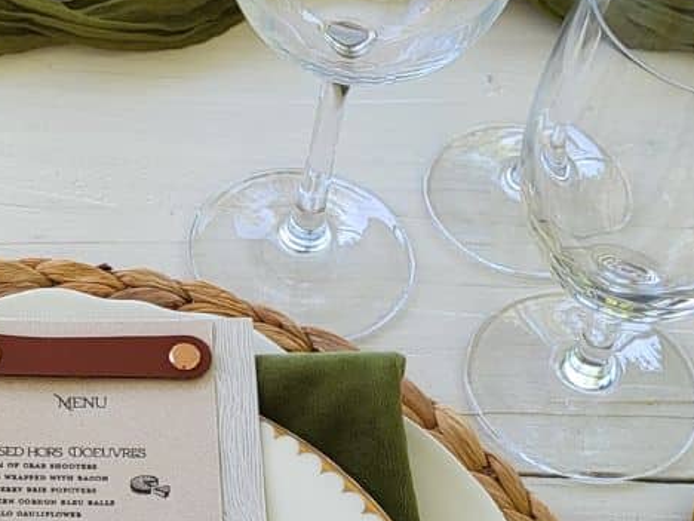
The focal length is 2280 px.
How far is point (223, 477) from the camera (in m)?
0.606
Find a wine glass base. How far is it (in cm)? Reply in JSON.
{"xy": [577, 411], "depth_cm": 74.4}
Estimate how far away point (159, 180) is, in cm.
80.8
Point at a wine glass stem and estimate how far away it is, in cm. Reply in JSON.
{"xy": [316, 177], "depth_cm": 78.0}
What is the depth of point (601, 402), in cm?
74.7
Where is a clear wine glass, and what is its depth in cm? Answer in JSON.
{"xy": [663, 181], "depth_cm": 66.9}
